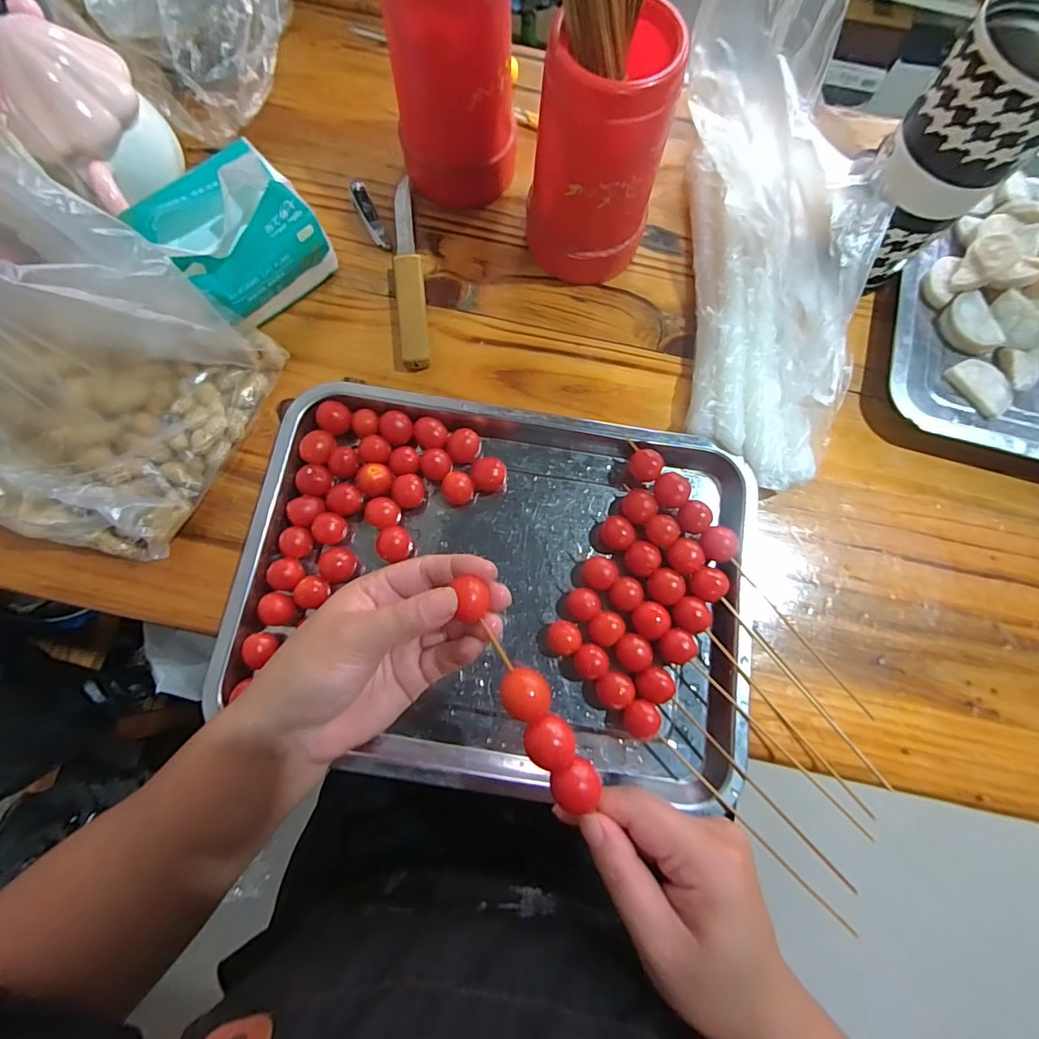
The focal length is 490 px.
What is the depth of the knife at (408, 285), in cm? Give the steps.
Opposite edges: (402, 177), (417, 371)
Real size parallel to the image plane: about 16.0 cm
Apparent size = sqrt((417 - 402)^2 + (371 - 177)^2) = 195 px
Depth = focal length * real size / apparent size = 490 * 16.0 / 195 = 40.2 cm
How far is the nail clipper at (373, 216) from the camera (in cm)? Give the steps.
Opposite edges: (353, 180), (387, 251)
Real size parallel to the image plane: about 6.7 cm
Apparent size = sqrt((387 - 353)^2 + (251 - 180)^2) = 79 px
Depth = focal length * real size / apparent size = 490 * 6.7 / 79 = 41.6 cm
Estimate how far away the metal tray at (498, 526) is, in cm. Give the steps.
Opposite edges: (234, 571), (752, 651)
Real size parallel to the image plane: about 36.6 cm
Apparent size = sqrt((752 - 234)^2 + (651 - 571)^2) = 524 px
Depth = focal length * real size / apparent size = 490 * 36.6 / 524 = 34.2 cm
